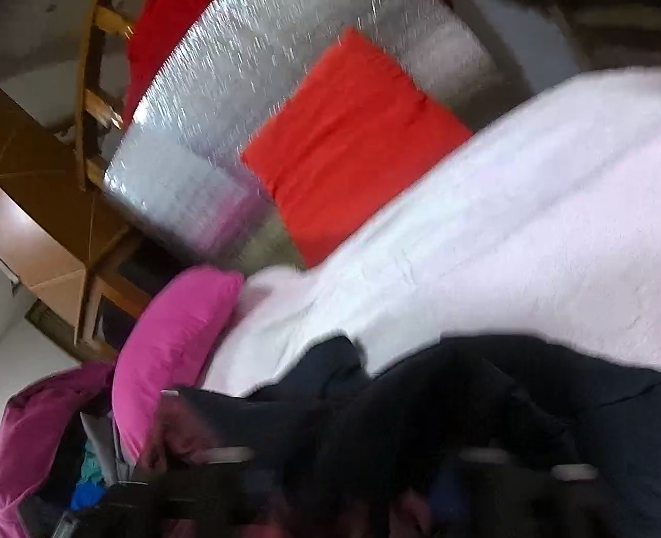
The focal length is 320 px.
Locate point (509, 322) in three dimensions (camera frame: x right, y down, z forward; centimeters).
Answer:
(11.4, 3.2, 17.9)

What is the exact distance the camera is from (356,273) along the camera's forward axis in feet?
1.322

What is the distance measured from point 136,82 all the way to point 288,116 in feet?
1.467

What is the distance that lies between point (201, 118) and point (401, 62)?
19.23 inches

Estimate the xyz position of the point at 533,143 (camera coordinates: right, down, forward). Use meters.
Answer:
(0.215, -0.145, 0.276)

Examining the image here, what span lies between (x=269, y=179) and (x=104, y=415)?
0.807 metres

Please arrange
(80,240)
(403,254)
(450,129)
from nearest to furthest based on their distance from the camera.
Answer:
1. (403,254)
2. (450,129)
3. (80,240)

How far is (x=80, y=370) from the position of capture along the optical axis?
74.8 centimetres

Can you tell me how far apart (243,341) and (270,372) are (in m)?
0.072

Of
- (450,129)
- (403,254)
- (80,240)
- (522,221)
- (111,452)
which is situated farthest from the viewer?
(80,240)

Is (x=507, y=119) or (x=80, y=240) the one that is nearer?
(x=507, y=119)

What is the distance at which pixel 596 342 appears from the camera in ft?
0.398

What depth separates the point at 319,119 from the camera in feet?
1.963

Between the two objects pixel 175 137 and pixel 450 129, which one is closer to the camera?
pixel 450 129

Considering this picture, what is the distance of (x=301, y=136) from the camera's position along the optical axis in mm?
628

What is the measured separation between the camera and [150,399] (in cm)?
43.5

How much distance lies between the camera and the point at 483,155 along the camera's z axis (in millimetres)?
343

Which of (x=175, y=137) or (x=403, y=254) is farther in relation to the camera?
(x=175, y=137)

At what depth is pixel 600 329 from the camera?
123 mm

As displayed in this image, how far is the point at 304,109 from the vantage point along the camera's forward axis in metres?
0.617

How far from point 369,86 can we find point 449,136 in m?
0.186

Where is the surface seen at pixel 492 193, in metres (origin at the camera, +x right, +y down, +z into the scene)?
(0.158, -0.079, 0.281)

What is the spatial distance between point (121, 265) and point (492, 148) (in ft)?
3.145
